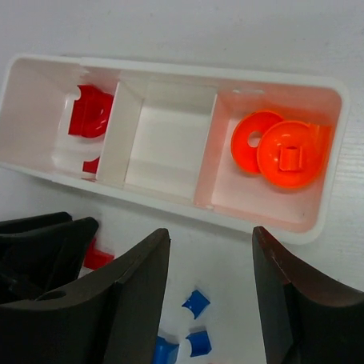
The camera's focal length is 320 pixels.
Q: My fingers vs the white tray at (338, 152): how far apart, left to right in centimetres? Tell me briefly.
A: 7.1 centimeters right or so.
Q: In gripper-forward terms, how far away is the white tray at (338, 152) from the tips in centimetres? Tell me briefly.
A: 5.0 centimeters more.
